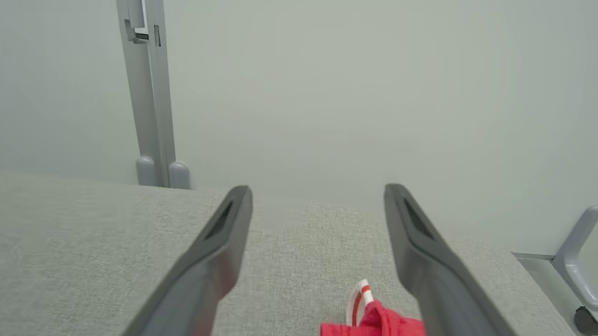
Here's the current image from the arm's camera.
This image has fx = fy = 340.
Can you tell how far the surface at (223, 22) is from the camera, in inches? Roughly 22.4 in.
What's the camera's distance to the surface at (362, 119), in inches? Looks like 25.7 in.
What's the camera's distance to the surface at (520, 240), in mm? Estimated at 813 mm.
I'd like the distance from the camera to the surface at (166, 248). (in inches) Approximately 12.3 in.
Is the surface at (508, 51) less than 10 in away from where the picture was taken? no
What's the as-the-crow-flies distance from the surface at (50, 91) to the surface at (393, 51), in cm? About 65.1 cm apart.
